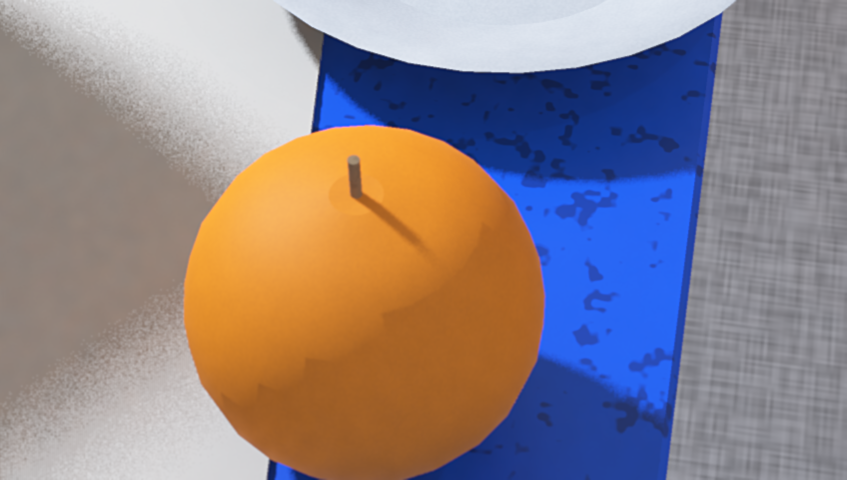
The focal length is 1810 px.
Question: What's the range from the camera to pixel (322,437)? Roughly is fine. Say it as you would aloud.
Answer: Three hundred sixty millimetres.

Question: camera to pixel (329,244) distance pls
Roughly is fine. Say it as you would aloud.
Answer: Three hundred fifty-four millimetres.

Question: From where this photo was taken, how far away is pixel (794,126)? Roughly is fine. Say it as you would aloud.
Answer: One thousand six hundred thirty-three millimetres.

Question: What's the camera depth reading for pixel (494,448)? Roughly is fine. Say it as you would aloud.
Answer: Four hundred eight millimetres.

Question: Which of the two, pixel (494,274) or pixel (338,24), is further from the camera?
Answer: Pixel (338,24).

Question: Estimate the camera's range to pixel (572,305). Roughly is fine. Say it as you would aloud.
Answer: Four hundred thirty-three millimetres.

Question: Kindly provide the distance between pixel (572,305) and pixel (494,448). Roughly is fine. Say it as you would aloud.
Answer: Forty-five millimetres.

